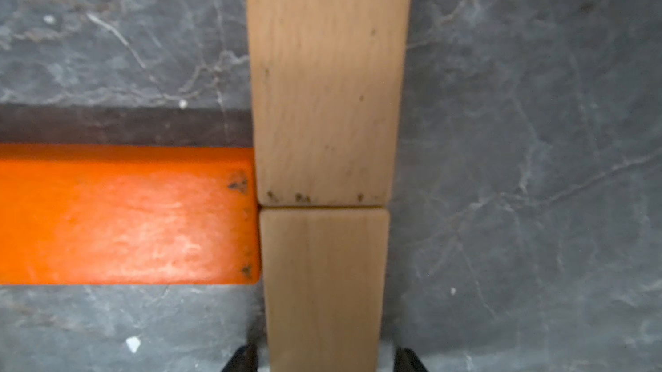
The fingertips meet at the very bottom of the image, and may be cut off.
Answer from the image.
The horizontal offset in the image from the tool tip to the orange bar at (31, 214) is 7 centimeters left.
